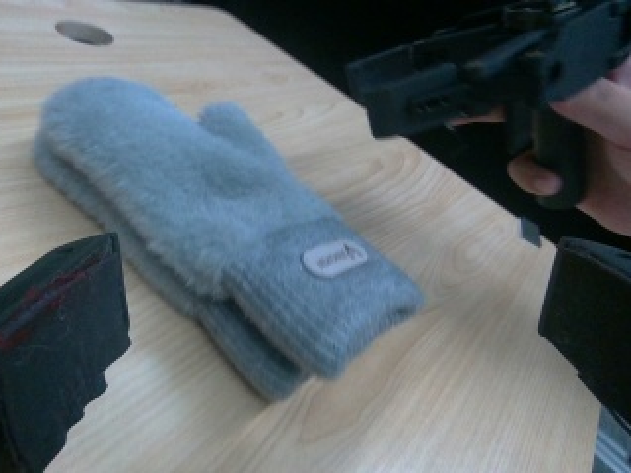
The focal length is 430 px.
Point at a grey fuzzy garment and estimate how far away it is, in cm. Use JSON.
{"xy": [245, 251], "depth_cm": 20.0}
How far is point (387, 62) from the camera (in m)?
0.257
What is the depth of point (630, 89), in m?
0.195
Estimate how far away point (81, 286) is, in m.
0.070
